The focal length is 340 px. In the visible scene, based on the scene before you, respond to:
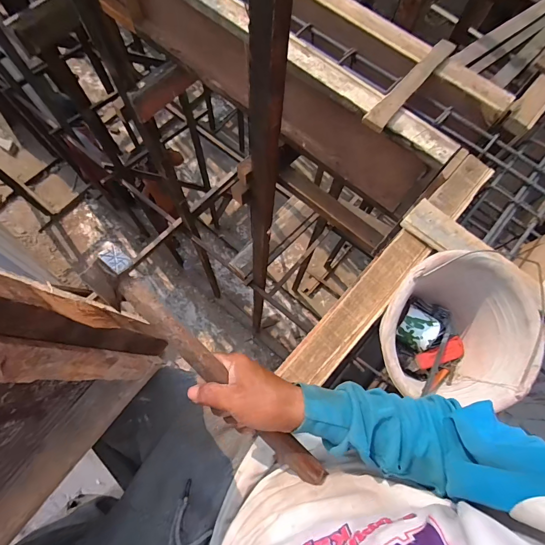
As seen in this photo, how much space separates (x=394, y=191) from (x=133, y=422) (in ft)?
3.199

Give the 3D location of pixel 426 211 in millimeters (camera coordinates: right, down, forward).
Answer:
(331, -131, 728)

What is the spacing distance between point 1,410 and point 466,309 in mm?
725

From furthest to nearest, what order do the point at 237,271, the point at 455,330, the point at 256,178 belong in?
the point at 237,271 > the point at 256,178 > the point at 455,330

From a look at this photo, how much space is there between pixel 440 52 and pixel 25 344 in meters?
1.052

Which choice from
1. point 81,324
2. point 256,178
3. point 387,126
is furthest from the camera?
point 256,178

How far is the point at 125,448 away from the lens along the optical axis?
1.705 feet

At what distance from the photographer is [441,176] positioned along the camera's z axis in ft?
2.571

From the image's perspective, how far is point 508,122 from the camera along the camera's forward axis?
86.2 centimetres

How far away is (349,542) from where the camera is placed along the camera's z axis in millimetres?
278

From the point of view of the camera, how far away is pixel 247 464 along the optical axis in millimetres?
453

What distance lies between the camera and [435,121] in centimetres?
87.2

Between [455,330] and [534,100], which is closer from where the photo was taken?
[455,330]

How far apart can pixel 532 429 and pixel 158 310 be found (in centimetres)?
199.7

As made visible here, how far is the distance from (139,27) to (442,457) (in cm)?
153.0

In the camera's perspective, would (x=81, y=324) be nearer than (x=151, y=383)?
Yes

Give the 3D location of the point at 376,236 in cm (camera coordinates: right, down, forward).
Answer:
(36.0, -12.5, 116.9)

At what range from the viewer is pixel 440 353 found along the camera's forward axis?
59.7 cm

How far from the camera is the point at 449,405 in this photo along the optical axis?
0.368 m

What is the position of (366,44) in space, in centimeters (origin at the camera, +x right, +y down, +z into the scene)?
(26.9, -65.1, 96.6)

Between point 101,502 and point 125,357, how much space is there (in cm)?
36.7

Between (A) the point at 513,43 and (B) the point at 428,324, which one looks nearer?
(B) the point at 428,324

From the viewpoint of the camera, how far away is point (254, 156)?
1018mm
